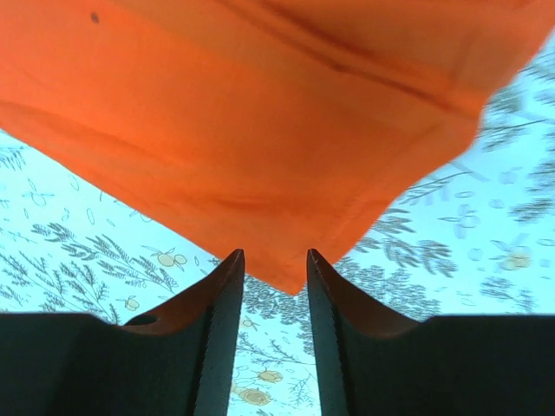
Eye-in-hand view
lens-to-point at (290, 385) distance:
29.2 centimeters
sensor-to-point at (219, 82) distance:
16.3 centimeters
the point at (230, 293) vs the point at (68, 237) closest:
the point at (230, 293)
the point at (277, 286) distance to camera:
22.8 centimeters
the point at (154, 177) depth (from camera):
19.6 centimeters
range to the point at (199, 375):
6.3 centimeters
